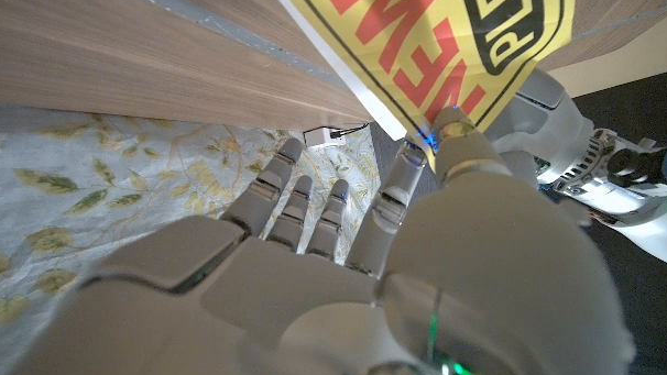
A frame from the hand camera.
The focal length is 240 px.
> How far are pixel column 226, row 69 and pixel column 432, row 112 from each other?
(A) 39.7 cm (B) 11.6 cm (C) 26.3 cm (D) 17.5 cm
C
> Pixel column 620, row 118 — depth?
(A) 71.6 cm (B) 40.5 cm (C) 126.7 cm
C
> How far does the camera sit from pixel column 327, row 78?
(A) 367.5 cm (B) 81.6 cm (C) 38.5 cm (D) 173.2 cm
C
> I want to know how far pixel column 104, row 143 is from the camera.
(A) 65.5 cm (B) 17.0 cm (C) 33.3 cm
C
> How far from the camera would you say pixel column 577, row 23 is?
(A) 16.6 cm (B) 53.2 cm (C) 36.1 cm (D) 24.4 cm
C
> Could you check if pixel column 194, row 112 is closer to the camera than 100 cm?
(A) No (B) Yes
B
